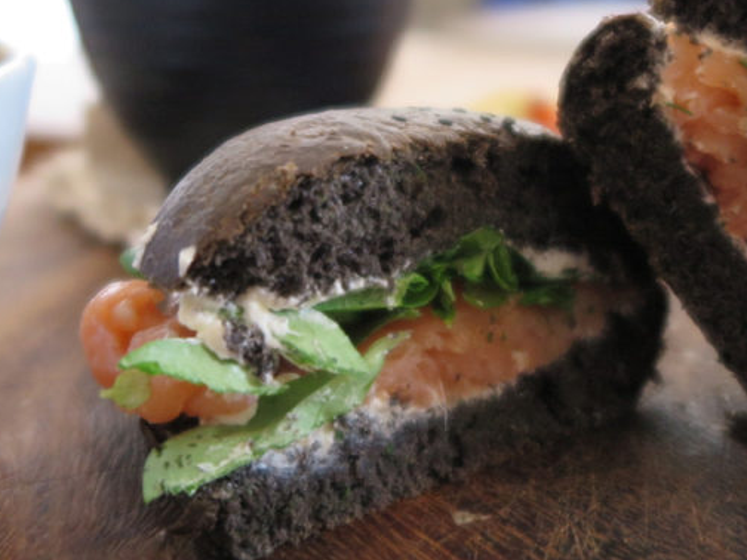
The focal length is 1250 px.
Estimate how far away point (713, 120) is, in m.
0.232
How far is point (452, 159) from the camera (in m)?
0.226
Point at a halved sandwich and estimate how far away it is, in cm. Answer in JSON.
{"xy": [368, 319], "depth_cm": 22.7}
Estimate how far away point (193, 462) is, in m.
0.201
